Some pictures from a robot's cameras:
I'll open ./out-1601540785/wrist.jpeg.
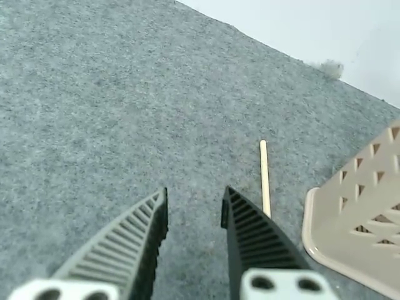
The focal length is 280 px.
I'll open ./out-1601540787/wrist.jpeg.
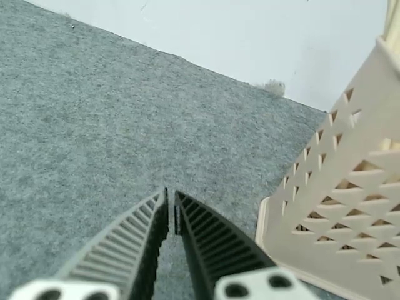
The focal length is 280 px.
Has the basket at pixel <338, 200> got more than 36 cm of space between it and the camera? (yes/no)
no
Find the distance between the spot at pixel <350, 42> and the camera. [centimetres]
~35.4 cm
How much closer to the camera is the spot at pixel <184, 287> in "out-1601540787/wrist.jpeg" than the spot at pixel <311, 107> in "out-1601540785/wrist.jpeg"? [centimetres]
13.9 cm
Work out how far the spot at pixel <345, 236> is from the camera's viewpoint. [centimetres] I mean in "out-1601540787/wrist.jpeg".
~18.5 cm
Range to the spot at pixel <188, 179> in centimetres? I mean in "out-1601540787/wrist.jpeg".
~26.5 cm
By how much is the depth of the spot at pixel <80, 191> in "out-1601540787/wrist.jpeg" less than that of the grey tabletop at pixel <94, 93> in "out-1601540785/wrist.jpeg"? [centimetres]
3.5 cm
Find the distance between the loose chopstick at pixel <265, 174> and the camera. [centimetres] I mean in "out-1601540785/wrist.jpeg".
~25.4 cm
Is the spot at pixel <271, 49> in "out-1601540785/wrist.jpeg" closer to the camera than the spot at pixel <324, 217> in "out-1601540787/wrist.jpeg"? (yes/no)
no
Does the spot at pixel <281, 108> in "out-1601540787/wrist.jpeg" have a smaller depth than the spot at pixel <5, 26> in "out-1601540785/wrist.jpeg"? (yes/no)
no
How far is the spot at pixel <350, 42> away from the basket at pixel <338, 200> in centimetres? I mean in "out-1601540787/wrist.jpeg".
~26.8 cm
